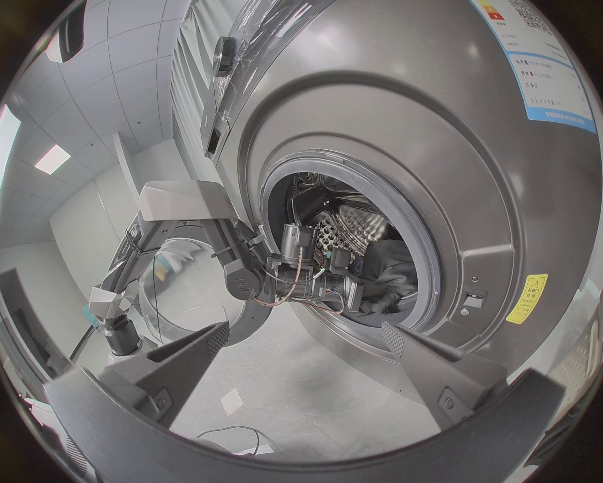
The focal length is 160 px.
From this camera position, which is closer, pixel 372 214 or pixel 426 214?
pixel 426 214

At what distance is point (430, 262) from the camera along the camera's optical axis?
0.120 m

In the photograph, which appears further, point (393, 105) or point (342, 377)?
point (342, 377)

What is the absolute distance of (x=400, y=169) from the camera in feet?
0.348

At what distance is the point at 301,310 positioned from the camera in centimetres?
50.8

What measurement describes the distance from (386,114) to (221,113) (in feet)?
0.842

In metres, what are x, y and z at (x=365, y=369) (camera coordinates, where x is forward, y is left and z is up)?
(0.388, -0.186, -0.379)

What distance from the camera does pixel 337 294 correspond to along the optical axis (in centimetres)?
26.9

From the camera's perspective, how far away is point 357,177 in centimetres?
13.2

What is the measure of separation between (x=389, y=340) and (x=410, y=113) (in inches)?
5.73

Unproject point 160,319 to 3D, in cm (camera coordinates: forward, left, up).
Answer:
(36.0, 42.6, -23.5)

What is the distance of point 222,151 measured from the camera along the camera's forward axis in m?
0.294

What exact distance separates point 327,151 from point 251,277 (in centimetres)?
19.9

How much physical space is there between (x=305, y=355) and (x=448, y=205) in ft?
2.282

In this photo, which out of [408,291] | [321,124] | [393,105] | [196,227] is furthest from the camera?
[196,227]

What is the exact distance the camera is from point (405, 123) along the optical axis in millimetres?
82

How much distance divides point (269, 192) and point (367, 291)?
0.803 ft

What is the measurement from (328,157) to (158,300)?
21.23 inches

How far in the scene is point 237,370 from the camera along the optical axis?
1.937 feet

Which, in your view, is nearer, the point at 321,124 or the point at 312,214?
the point at 321,124

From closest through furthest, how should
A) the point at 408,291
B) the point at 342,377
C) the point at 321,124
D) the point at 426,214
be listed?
the point at 426,214 < the point at 321,124 < the point at 408,291 < the point at 342,377

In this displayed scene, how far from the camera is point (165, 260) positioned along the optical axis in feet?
1.091

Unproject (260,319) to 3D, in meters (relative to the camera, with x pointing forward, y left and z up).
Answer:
(0.448, 0.124, -0.233)
